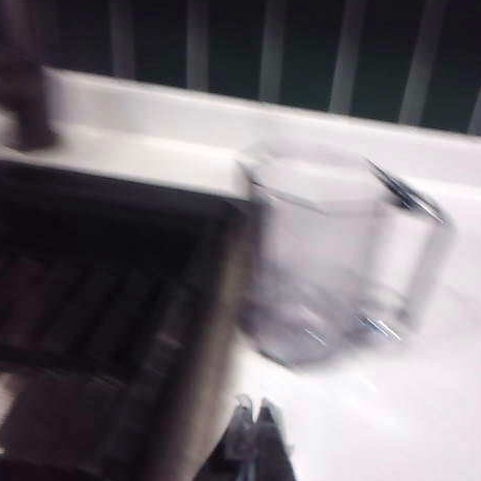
How far are the fingers' ends from the faucet near (x=1, y=54)?
(a) 16.5 inches (b) 10.6 inches
(a) 16.5 inches
